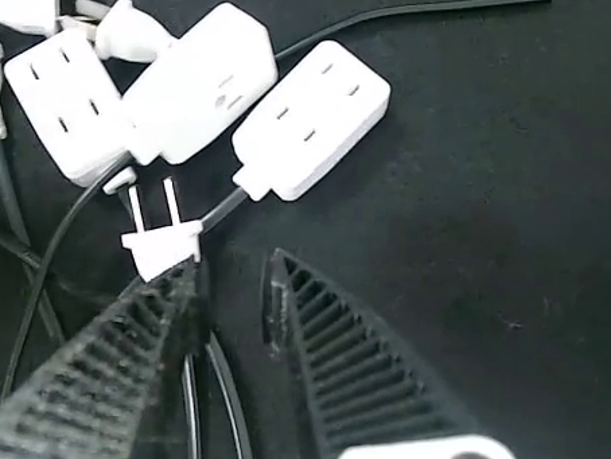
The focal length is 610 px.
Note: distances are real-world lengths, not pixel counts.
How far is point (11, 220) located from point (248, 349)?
0.10m

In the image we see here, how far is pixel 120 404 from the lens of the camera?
91 mm

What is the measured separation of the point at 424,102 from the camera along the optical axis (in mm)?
213

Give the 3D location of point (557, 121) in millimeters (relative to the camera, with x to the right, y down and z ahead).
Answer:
(84, -36, 209)

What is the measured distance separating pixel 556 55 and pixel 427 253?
3.25 inches

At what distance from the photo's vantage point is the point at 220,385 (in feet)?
0.64

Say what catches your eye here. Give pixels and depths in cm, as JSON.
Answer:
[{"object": "plug", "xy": [162, 237], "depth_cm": 18.9}]

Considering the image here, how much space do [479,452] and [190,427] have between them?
0.13m

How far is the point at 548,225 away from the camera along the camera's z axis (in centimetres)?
20.2

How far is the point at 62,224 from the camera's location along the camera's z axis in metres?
0.20

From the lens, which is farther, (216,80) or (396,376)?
(216,80)

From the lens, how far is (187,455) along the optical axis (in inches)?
7.57

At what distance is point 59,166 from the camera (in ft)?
0.65

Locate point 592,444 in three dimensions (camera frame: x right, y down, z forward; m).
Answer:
(0.083, 0.062, 0.189)

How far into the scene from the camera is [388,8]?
0.22 meters

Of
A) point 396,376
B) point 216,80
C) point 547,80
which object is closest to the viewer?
point 396,376

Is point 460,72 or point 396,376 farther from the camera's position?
point 460,72
